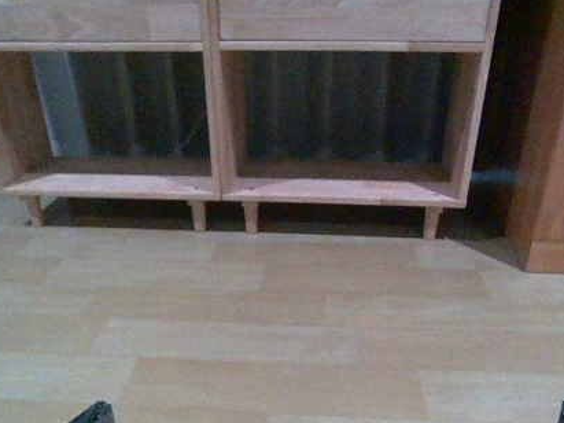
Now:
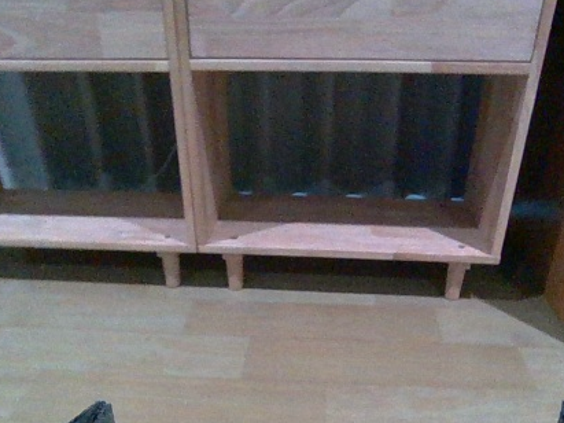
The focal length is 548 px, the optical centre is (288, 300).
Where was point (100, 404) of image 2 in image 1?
on the gripper
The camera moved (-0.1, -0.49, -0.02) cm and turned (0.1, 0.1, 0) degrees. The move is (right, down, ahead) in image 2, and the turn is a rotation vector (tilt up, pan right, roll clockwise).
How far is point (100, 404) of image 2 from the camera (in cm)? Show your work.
Match in image 1: it moves with the camera, so can't triangulate
Estimated depth ≈ 10.3 cm
